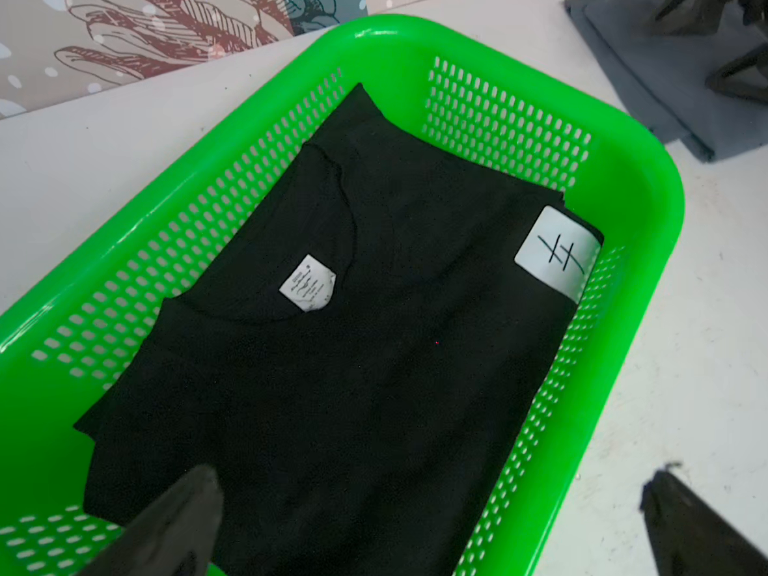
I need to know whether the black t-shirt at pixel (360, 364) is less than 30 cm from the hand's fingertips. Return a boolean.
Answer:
true
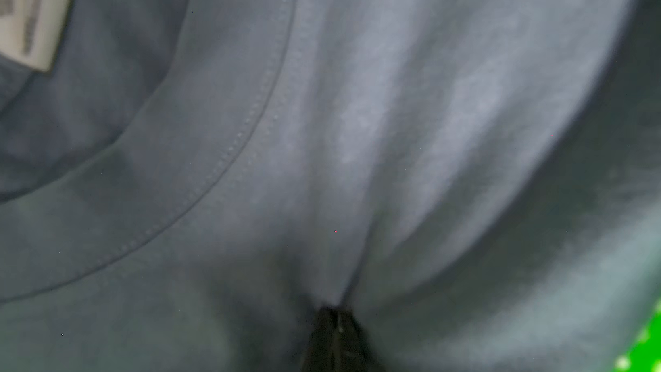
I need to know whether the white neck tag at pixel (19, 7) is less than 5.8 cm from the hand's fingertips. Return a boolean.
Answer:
false
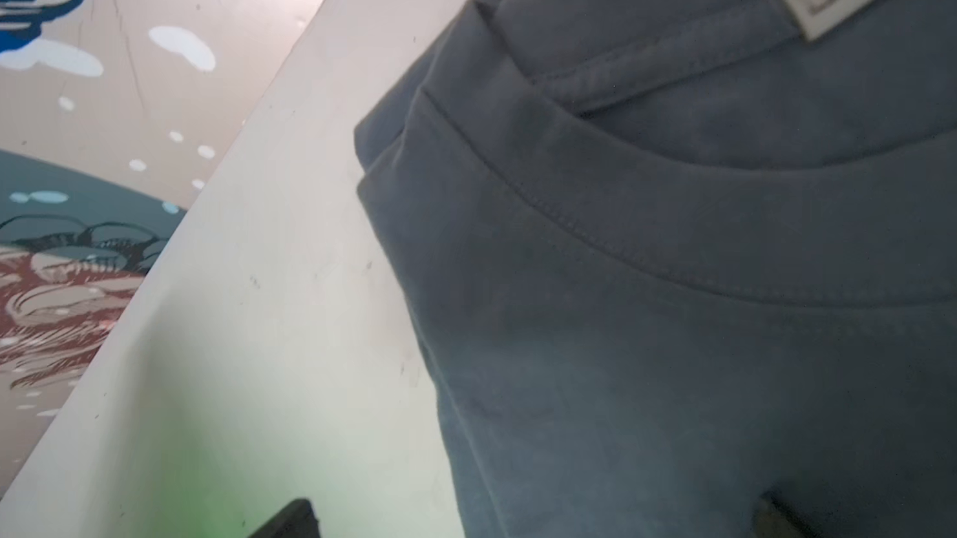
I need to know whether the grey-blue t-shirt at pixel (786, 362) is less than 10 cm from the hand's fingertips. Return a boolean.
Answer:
true
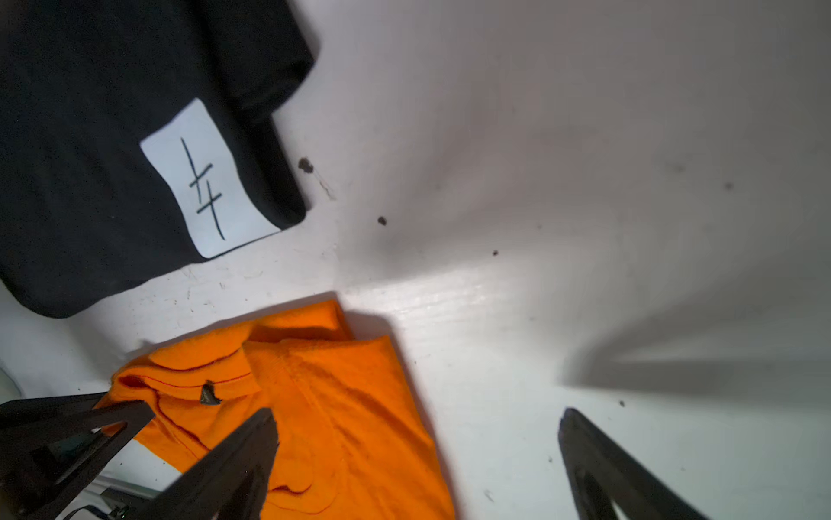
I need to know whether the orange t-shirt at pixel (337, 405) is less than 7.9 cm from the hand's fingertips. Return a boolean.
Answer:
true
